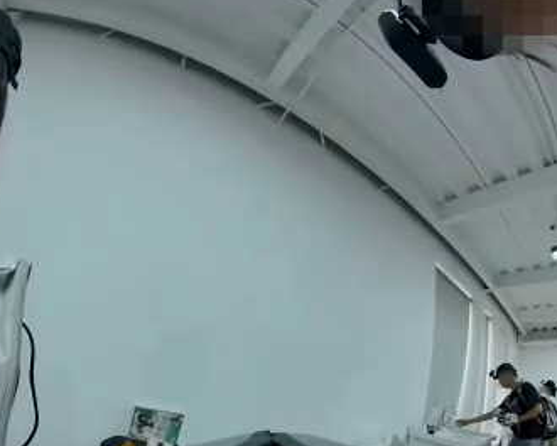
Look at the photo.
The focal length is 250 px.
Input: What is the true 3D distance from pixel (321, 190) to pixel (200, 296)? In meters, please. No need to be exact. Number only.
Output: 1.11
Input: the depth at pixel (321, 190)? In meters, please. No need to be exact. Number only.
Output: 1.79
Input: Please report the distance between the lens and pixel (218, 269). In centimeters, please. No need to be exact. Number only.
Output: 117
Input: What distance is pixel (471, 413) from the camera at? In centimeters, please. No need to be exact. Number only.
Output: 239
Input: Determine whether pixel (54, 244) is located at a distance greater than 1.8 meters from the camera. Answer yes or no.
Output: No.
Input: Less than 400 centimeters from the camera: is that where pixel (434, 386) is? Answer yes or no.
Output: Yes.
